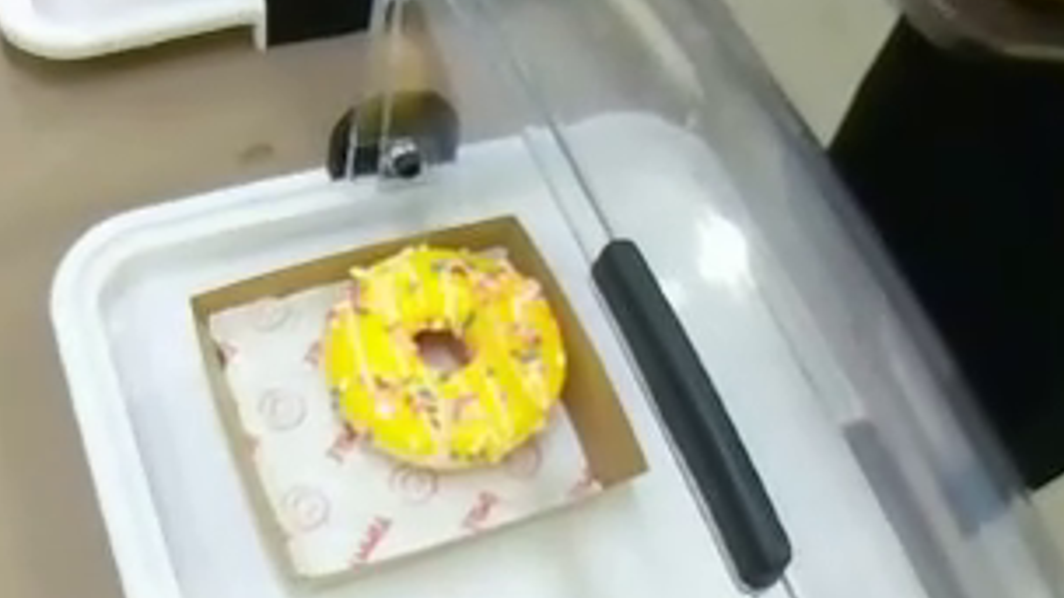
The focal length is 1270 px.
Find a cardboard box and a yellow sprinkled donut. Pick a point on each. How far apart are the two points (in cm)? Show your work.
Cardboard box: at (589, 452), depth: about 49.5 cm
Yellow sprinkled donut: at (425, 410), depth: about 48.0 cm
Gap in the image plane: about 6.6 cm
Depth gap = 49.5 - 48.0 = 1.5 cm
Total distance = sqrt(gap in the image plane^2 + depth gap^2) = sqrt(6.6^2 + 1.5^2) = 6.8 cm
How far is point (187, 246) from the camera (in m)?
0.512
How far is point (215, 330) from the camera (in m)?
0.504
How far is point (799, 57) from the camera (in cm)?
188.6
